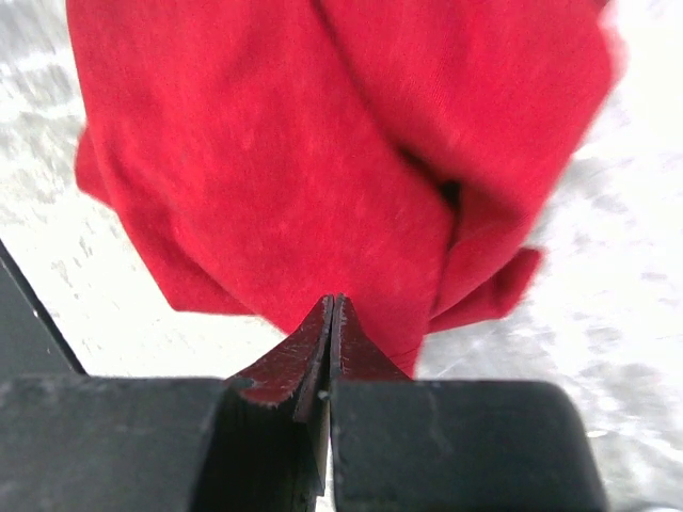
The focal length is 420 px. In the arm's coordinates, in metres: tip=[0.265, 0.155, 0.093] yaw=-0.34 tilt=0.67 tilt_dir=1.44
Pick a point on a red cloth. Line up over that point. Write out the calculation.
Red cloth: at (271, 144)
Spot straight below the gripper: (368, 254)
Gap right in the picture ≈ -0.026 m
Gap up in the picture ≈ 0.056 m
Picture right, in the arm's axes = (cos(yaw), sin(yaw)) = (cos(-0.34), sin(-0.34)) = (0.943, -0.333)
Picture up, in the arm's axes = (-sin(yaw), cos(yaw)) = (0.333, 0.943)
Move = gap right × picture right + gap up × picture up = -0.026 × (0.943, -0.333) + 0.056 × (0.333, 0.943) = (-0.006, 0.061) m
Target = tip + move = (0.265, 0.155) + (-0.006, 0.061) = (0.259, 0.216) m
Distance to move = √((-0.006)² + 0.061²) = 0.061 m
Already lined up (within 0.02 m)? 0.061 ≥ 0.02, so no
